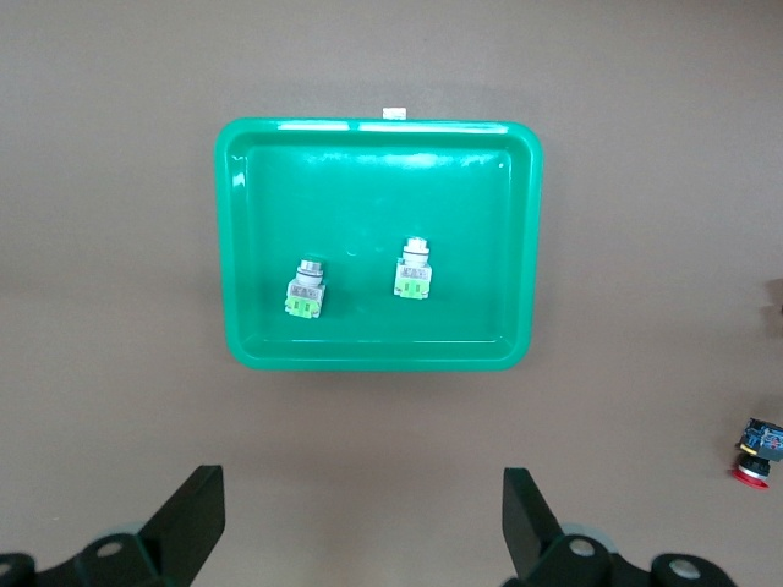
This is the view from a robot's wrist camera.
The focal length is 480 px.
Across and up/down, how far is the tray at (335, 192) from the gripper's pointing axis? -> 54 millimetres to the left, then 146 millimetres up
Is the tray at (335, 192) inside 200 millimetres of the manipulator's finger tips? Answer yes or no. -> No
